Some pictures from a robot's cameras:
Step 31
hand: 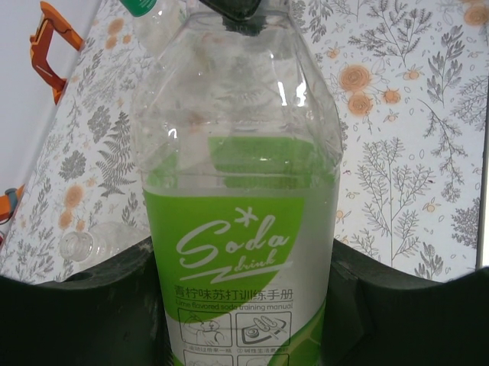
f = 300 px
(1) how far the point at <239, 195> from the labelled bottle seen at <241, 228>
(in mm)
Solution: 8 mm
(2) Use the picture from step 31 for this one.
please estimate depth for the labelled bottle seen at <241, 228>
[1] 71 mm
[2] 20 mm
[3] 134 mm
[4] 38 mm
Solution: [1] 71 mm
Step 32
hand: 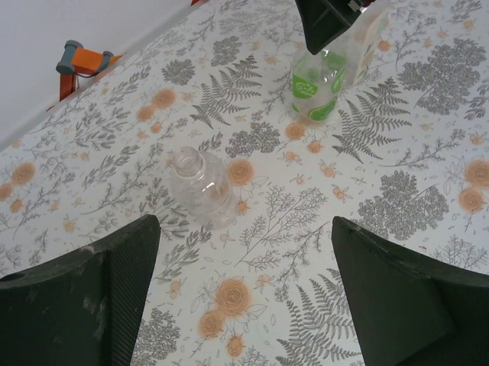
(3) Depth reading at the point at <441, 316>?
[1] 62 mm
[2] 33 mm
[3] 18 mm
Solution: [1] 62 mm
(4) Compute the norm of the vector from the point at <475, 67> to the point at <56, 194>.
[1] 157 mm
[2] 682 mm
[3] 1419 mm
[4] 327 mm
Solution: [2] 682 mm
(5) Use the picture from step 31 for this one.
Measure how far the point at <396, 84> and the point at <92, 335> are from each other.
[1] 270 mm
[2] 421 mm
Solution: [2] 421 mm
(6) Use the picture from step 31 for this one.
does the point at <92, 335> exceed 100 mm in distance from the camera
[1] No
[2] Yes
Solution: [1] No
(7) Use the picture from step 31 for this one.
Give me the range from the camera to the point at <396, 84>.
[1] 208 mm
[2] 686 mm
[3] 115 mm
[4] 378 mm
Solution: [4] 378 mm
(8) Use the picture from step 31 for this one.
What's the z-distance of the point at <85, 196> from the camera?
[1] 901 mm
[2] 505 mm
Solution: [2] 505 mm
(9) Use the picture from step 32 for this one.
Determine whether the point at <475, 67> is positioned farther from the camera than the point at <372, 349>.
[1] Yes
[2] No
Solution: [1] Yes
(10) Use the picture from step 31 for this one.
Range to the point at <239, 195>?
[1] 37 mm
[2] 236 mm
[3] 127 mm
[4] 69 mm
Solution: [4] 69 mm
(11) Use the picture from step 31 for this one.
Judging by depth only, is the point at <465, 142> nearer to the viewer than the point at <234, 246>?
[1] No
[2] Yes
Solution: [1] No
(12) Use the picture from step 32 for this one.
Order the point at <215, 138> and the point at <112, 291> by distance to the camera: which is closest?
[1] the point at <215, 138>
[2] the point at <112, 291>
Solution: [2] the point at <112, 291>
